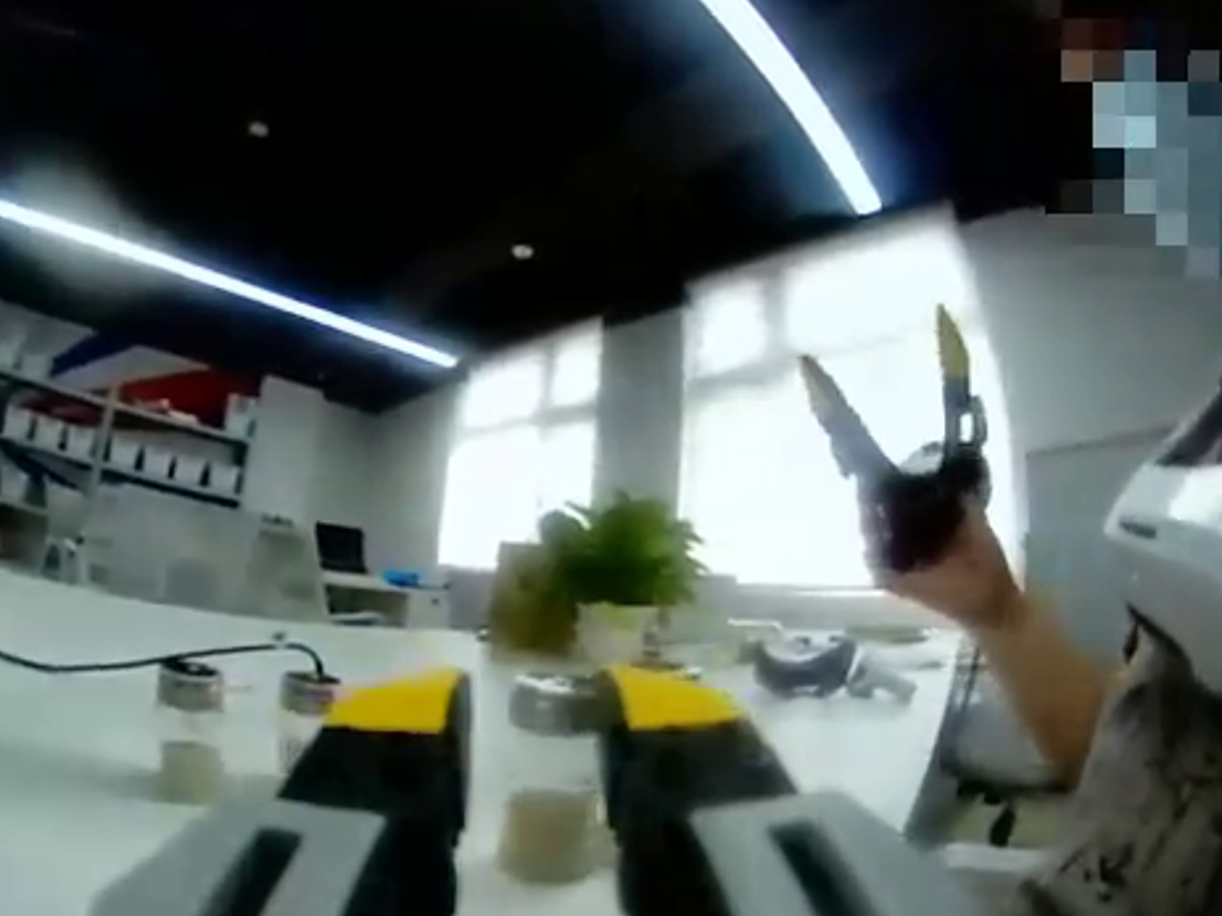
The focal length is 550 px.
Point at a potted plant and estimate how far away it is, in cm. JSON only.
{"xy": [613, 566], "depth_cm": 113.4}
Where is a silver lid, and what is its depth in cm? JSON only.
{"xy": [550, 700], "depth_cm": 27.1}
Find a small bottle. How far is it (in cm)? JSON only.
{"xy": [191, 687], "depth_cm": 26.2}
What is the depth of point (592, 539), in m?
1.165
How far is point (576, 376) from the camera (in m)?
3.868
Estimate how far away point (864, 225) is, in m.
2.423
